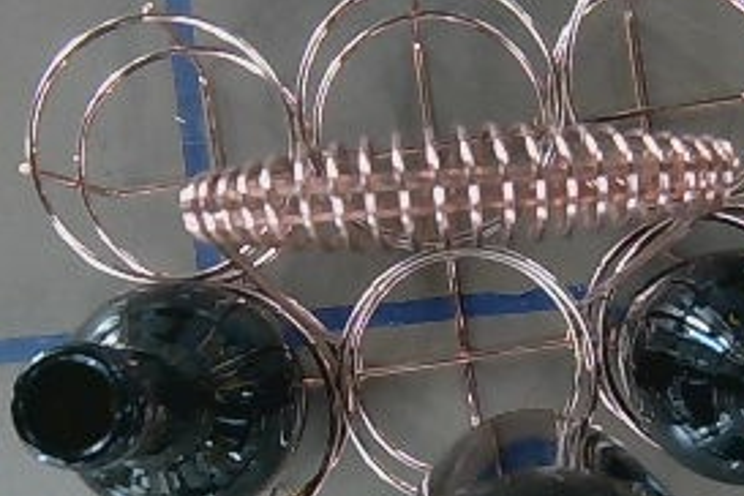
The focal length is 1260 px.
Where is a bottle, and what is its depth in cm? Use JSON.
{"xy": [170, 401], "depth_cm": 29.6}
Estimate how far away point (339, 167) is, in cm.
20.2
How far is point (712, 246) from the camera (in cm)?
49.4
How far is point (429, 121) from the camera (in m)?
0.514
